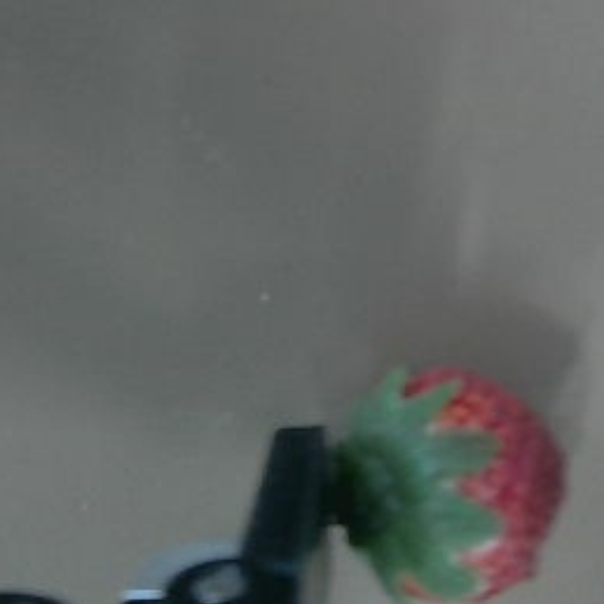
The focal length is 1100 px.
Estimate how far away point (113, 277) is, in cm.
14.9
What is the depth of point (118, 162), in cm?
14.0
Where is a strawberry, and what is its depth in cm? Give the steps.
Location: (448, 476)
Endpoints: (440, 372), (459, 600)
Apparent size = sqrt((459 - 440)**2 + (600 - 372)**2) = 229 px
Physical size ~ 3.0 cm
Depth = focal length * physical size / apparent size = 1100 * 3.0 / 229 = 14.4 cm
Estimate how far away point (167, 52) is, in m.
0.133
